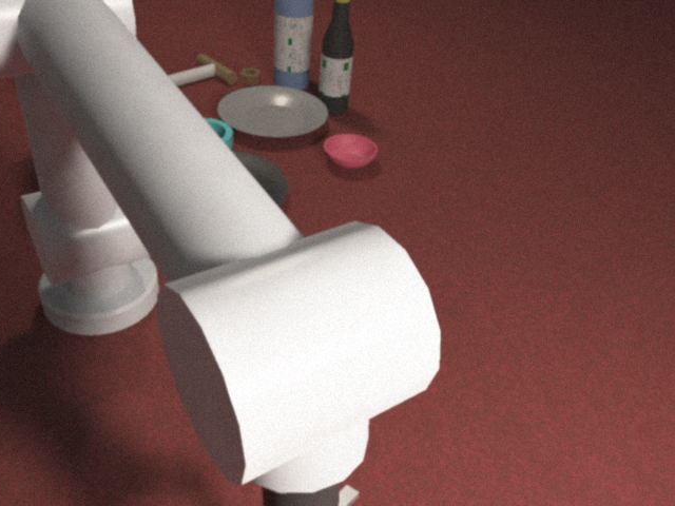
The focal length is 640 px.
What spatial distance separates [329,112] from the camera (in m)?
1.263

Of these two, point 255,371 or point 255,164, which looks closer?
point 255,371

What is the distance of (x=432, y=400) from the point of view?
0.744 m

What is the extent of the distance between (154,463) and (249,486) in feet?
0.329

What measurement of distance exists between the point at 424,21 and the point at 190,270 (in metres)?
1.549

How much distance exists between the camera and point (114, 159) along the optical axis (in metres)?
0.409

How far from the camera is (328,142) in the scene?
1.134 meters

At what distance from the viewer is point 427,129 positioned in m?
1.257

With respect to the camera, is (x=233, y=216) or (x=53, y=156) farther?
(x=53, y=156)

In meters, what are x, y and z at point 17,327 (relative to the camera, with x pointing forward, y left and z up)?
(0.779, 0.385, -0.089)

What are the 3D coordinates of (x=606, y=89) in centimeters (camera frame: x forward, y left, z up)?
(148.2, -62.5, 38.0)

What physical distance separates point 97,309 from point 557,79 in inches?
46.67

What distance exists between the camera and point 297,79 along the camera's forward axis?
132.6 cm

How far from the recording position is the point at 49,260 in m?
0.695

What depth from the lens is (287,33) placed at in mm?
1263

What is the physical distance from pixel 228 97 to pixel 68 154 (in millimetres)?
639

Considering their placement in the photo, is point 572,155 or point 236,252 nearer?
point 236,252
